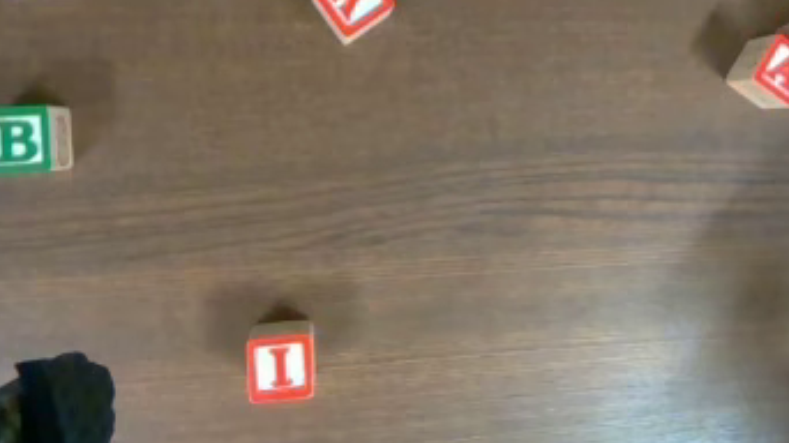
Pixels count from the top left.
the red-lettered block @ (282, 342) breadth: 31 mm
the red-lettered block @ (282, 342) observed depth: 358 mm
